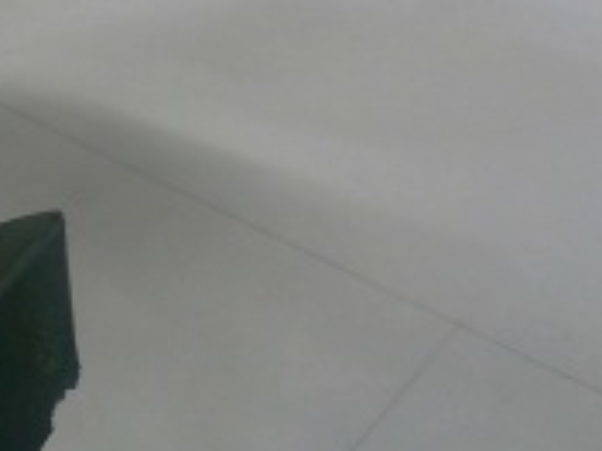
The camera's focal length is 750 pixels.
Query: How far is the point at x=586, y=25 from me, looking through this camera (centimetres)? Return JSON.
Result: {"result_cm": 30.9}
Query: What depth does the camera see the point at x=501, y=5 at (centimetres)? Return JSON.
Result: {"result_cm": 32.9}
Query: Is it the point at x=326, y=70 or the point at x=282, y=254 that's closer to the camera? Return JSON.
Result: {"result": "point at x=282, y=254"}
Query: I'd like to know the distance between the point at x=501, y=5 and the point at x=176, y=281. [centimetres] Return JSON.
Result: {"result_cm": 20.3}
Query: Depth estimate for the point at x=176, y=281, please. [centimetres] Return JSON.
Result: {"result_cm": 21.7}
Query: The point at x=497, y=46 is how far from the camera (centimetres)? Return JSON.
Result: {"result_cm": 30.3}
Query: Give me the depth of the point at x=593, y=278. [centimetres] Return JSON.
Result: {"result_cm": 20.1}
